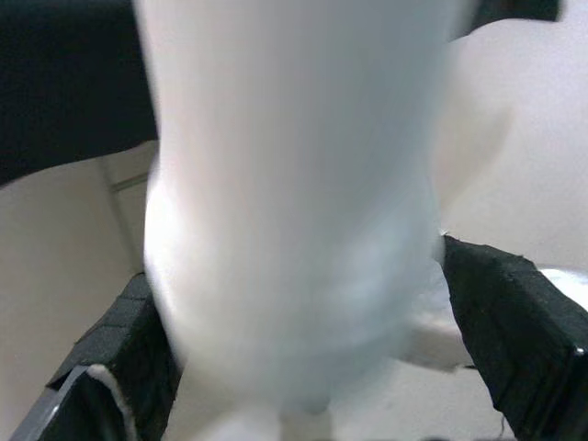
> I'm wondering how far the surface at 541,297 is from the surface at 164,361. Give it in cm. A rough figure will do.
7cm.
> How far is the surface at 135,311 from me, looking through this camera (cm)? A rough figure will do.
7cm.
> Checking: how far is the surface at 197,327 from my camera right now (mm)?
71mm.
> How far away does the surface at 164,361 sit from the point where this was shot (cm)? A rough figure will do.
7cm.
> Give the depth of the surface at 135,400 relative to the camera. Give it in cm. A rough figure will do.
7cm.
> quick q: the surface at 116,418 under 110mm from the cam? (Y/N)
Y.
